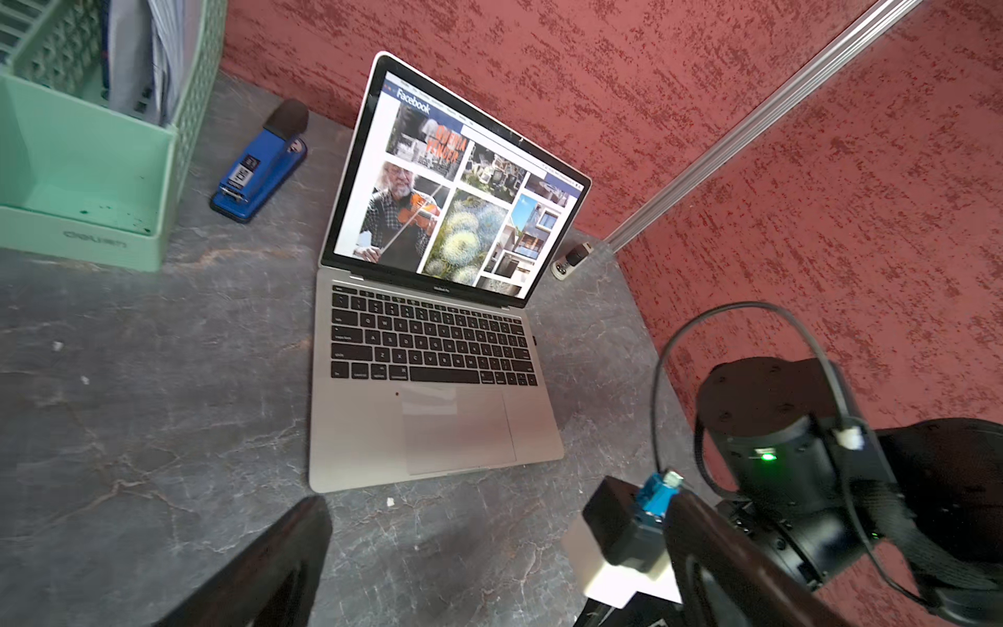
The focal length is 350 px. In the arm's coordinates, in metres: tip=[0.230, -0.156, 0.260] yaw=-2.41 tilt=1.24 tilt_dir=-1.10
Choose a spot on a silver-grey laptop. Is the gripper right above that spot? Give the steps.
Silver-grey laptop: pixel (358, 434)
Where the gripper would land: (290, 577)
Error right in the picture ≈ 0.022 m
Error up in the picture ≈ 0.101 m
Picture right, in the arm's axes = (cos(yaw), sin(yaw)) = (cos(-2.41), sin(-2.41)) = (-0.744, -0.668)
Picture up, in the arm's axes = (-sin(yaw), cos(yaw)) = (0.668, -0.744)
Move = error right × picture right + error up × picture up = 0.022 × (-0.744, -0.668) + 0.101 × (0.668, -0.744) = (0.051, -0.090) m
New position = tip + move = (0.230, -0.156) + (0.051, -0.090) = (0.281, -0.246) m
Length of the move = √(0.051² + (-0.090)²) = 0.103 m
Lined up (within 0.02 m)? 0.103 ≥ 0.02, so no
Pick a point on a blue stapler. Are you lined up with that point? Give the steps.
Blue stapler: pixel (260, 162)
Where the gripper would land: (290, 577)
Error right in the picture ≈ -0.145 m
Error up in the picture ≈ 0.317 m
Picture right, in the arm's axes = (cos(yaw), sin(yaw)) = (cos(-2.41), sin(-2.41)) = (-0.744, -0.668)
Picture up, in the arm's axes = (-sin(yaw), cos(yaw)) = (0.668, -0.744)
Move = error right × picture right + error up × picture up = -0.145 × (-0.744, -0.668) + 0.317 × (0.668, -0.744) = (0.320, -0.139) m
New position = tip + move = (0.230, -0.156) + (0.320, -0.139) = (0.550, -0.295) m
Length of the move = √(0.320² + (-0.139)²) = 0.349 m
Lined up (within 0.02 m)? 0.349 ≥ 0.02, so no
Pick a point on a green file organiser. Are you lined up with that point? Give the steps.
Green file organiser: pixel (81, 179)
Where the gripper would land: (290, 577)
Error right in the picture ≈ -0.238 m
Error up in the picture ≈ 0.234 m
Picture right, in the arm's axes = (cos(yaw), sin(yaw)) = (cos(-2.41), sin(-2.41)) = (-0.744, -0.668)
Picture up, in the arm's axes = (-sin(yaw), cos(yaw)) = (0.668, -0.744)
Move = error right × picture right + error up × picture up = -0.238 × (-0.744, -0.668) + 0.234 × (0.668, -0.744) = (0.333, -0.015) m
New position = tip + move = (0.230, -0.156) + (0.333, -0.015) = (0.563, -0.171) m
Length of the move = √(0.333² + (-0.015)²) = 0.333 m
Lined up (within 0.02 m)? 0.333 ≥ 0.02, so no
